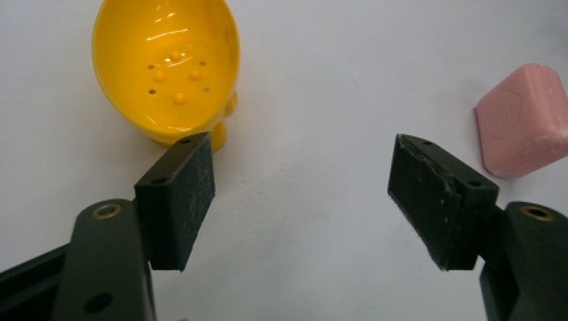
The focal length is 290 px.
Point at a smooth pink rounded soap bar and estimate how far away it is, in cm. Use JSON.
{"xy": [527, 121], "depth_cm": 19.5}
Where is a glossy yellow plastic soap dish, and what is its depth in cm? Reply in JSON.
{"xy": [168, 71], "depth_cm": 18.2}
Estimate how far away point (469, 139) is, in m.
0.237
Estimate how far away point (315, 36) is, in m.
0.266
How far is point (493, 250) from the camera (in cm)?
7.0
